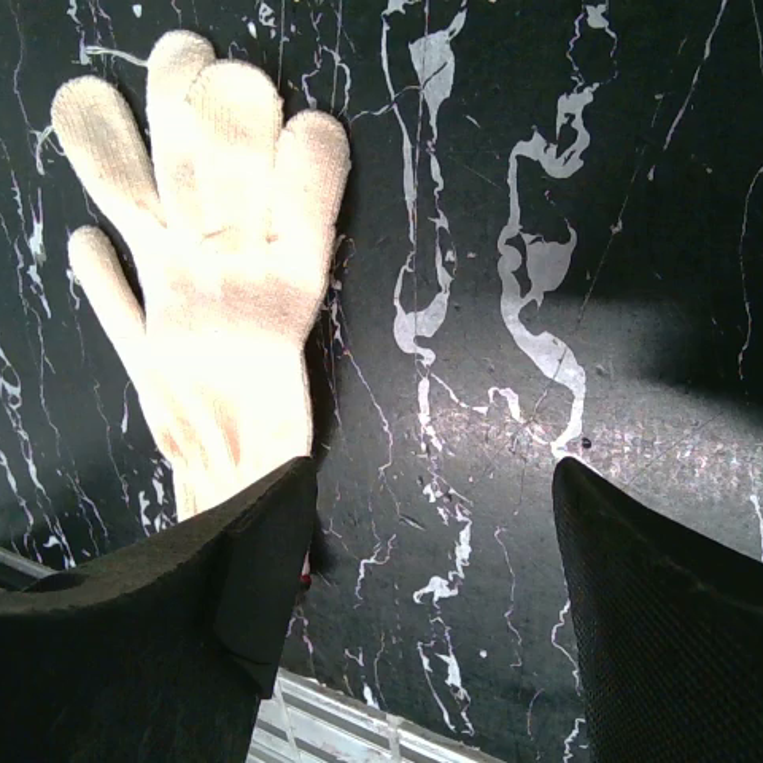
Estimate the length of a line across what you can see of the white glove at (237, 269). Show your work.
Physical size ≈ 14.4 cm
Edges: (148, 61), (311, 441)
Size in the image = √((311 - 148)² + (441 - 61)²) = 413 px
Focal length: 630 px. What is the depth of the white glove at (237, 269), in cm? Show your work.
Distance from the camera = focal length · physical size / size in the image = 630 · 14.4 / 413 = 22.0 cm
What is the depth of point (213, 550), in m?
0.087
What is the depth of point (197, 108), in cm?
20.1
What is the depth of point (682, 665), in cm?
7.0
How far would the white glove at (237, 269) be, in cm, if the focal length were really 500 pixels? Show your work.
Distance from the camera = focal length · physical size / size in the image = 500 · 14.4 / 413 = 17.4 cm
